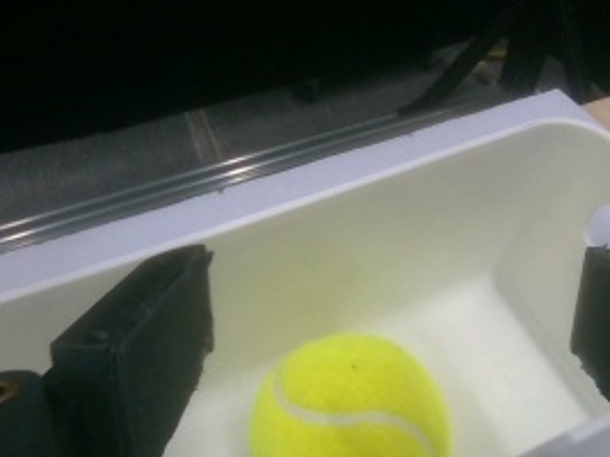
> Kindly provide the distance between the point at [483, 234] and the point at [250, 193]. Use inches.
Approximately 5.2 inches.
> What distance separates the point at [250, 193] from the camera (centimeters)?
That's 28.3 centimeters.
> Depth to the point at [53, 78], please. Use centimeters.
Around 109.2 centimeters.
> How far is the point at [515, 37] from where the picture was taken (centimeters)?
Approximately 126.1 centimeters.
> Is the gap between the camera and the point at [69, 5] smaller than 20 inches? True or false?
False
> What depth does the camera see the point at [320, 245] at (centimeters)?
It's 17.3 centimeters away.
